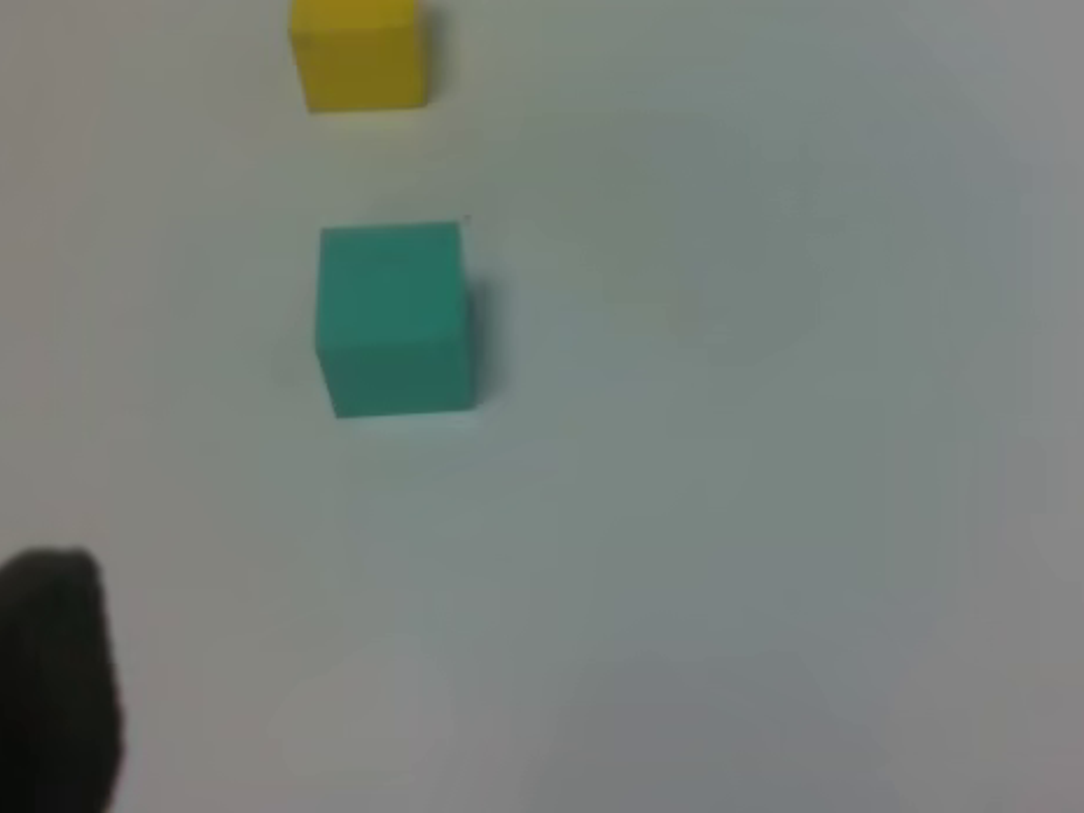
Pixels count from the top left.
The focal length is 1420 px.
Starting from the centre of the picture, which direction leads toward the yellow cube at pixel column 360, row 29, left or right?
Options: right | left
left
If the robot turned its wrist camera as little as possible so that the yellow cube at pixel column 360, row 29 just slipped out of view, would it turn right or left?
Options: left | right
right
